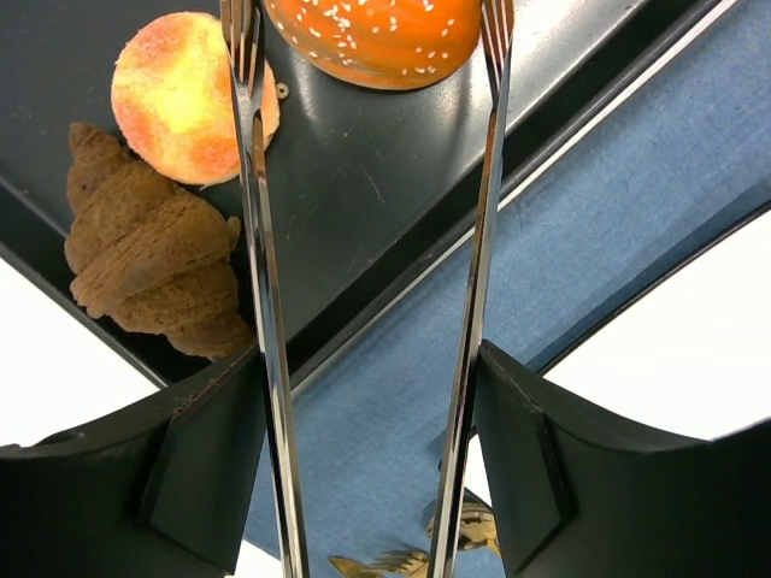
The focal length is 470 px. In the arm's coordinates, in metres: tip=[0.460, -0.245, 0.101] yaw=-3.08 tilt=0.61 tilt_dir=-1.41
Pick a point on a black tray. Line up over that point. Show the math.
Black tray: at (363, 181)
Where the gripper would land: (386, 287)
Error right in the picture ~ -0.011 m
Error up in the picture ~ 0.048 m
Picture right, in the arm's axes = (cos(yaw), sin(yaw)) = (cos(-3.08), sin(-3.08)) = (-0.998, -0.062)
Picture up, in the arm's axes = (-sin(yaw), cos(yaw)) = (0.062, -0.998)
Move = error right * picture right + error up * picture up = -0.011 * (-0.998, -0.062) + 0.048 * (0.062, -0.998) = (0.014, -0.047) m
New position = tip + move = (0.460, -0.245) + (0.014, -0.047) = (0.474, -0.292) m
Length of the move = sqrt(0.014**2 + (-0.047)**2) = 0.049 m
Lined up to begin with (within 0.02 m)? 0.049 >= 0.02, so no
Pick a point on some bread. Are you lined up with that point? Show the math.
Bread: at (375, 34)
Where the gripper would land: (386, 287)
Error right in the picture ~ 0.000 m
Error up in the picture ~ 0.097 m
Picture right, in the arm's axes = (cos(yaw), sin(yaw)) = (cos(-3.08), sin(-3.08)) = (-0.998, -0.062)
Picture up, in the arm's axes = (-sin(yaw), cos(yaw)) = (0.062, -0.998)
Move = error right * picture right + error up * picture up = 0.000 * (-0.998, -0.062) + 0.097 * (0.062, -0.998) = (0.006, -0.097) m
New position = tip + move = (0.460, -0.245) + (0.006, -0.097) = (0.466, -0.342) m
Length of the move = sqrt(0.006**2 + (-0.097)**2) = 0.097 m
Lined up (within 0.02 m)? 0.097 >= 0.02, so no
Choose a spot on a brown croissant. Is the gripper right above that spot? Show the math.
Brown croissant: at (146, 247)
Where the gripper would land: (386, 287)
Error right in the picture ~ -0.093 m
Error up in the picture ~ 0.025 m
Picture right, in the arm's axes = (cos(yaw), sin(yaw)) = (cos(-3.08), sin(-3.08)) = (-0.998, -0.062)
Picture up, in the arm's axes = (-sin(yaw), cos(yaw)) = (0.062, -0.998)
Move = error right * picture right + error up * picture up = -0.093 * (-0.998, -0.062) + 0.025 * (0.062, -0.998) = (0.094, -0.019) m
New position = tip + move = (0.460, -0.245) + (0.094, -0.019) = (0.554, -0.264) m
Length of the move = sqrt(0.094**2 + (-0.019)**2) = 0.096 m
Lined up (within 0.02 m)? 0.096 >= 0.02, so no
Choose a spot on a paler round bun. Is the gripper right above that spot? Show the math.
Paler round bun: at (182, 98)
Where the gripper would land: (386, 287)
Error right in the picture ~ -0.074 m
Error up in the picture ~ 0.082 m
Picture right, in the arm's axes = (cos(yaw), sin(yaw)) = (cos(-3.08), sin(-3.08)) = (-0.998, -0.062)
Picture up, in the arm's axes = (-sin(yaw), cos(yaw)) = (0.062, -0.998)
Move = error right * picture right + error up * picture up = -0.074 * (-0.998, -0.062) + 0.082 * (0.062, -0.998) = (0.079, -0.077) m
New position = tip + move = (0.460, -0.245) + (0.079, -0.077) = (0.539, -0.322) m
Length of the move = sqrt(0.079**2 + (-0.077)**2) = 0.110 m
Lined up (within 0.02 m)? 0.110 >= 0.02, so no
